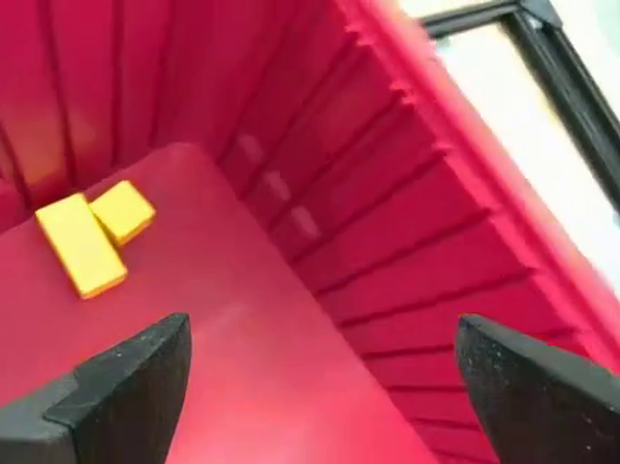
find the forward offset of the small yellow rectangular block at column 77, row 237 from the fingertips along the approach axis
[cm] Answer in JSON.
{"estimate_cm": 17.2}

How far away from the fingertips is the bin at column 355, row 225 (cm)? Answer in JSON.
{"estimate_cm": 17.3}

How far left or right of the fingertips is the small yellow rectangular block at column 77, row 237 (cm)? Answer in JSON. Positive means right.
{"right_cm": -14.0}

